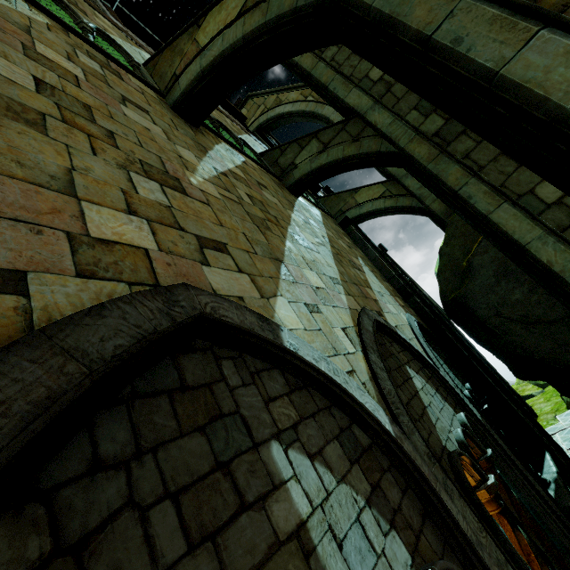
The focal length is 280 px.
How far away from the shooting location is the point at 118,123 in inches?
138

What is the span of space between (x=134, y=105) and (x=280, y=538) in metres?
5.49

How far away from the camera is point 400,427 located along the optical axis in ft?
10.3

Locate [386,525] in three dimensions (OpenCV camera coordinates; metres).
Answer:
(0.75, 1.77, 2.09)

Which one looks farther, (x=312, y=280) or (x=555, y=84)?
(x=312, y=280)

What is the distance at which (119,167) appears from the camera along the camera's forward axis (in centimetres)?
279

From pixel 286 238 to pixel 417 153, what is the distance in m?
4.36

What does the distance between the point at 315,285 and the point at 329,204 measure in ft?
31.6

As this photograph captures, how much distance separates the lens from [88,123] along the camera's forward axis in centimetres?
296

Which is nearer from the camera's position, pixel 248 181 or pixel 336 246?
pixel 248 181

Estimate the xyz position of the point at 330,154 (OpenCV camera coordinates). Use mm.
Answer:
(1363, -3877, 8469)

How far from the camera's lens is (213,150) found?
593 cm

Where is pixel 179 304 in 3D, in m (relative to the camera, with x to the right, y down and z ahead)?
(-0.73, 0.13, 1.96)

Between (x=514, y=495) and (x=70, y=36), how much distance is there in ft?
32.7

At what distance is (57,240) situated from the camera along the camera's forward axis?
1704mm

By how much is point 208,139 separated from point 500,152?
6.30 metres

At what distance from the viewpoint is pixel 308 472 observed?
192 cm

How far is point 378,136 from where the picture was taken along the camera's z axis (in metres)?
7.70

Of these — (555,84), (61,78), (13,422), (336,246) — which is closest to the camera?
(13,422)

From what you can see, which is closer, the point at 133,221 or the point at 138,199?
the point at 133,221

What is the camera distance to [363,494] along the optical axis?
7.04 feet

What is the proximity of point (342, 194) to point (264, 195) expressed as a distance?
7563 mm

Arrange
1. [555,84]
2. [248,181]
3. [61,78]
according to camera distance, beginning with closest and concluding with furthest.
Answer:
[555,84] < [61,78] < [248,181]
